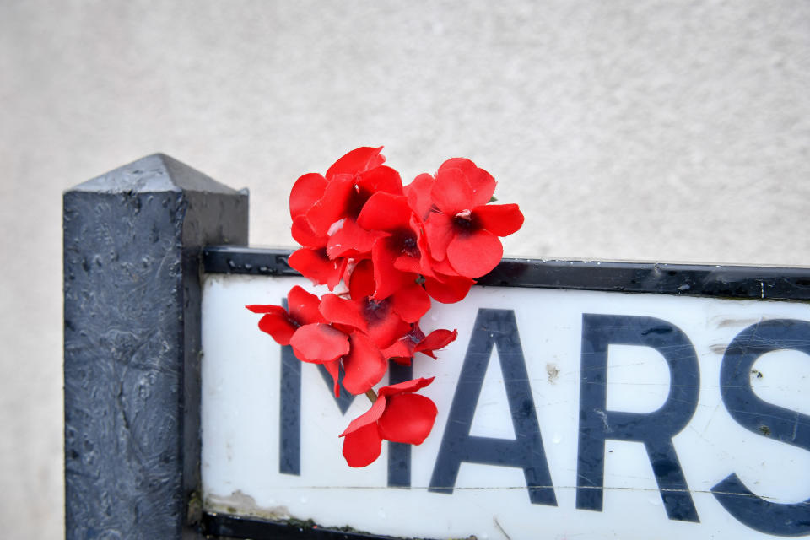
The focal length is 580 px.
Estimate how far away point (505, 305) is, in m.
0.309
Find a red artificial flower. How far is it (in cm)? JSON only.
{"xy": [467, 219], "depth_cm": 26.9}
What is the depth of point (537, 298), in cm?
30.5
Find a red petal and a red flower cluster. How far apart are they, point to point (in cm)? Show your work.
Red petal: pixel (363, 364), depth ≈ 27.8 cm
Red flower cluster: pixel (384, 278), depth ≈ 26.6 cm
Difference in the image plane ≈ 4.2 cm
Depth difference = 27.8 - 26.6 = 1.2 cm
Distance = sqrt(difference in the image plane^2 + depth difference^2) = sqrt(4.2^2 + 1.2^2) = 4.4 cm
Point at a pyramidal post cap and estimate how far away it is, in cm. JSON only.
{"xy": [153, 179], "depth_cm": 33.9}
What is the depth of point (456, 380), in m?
0.316
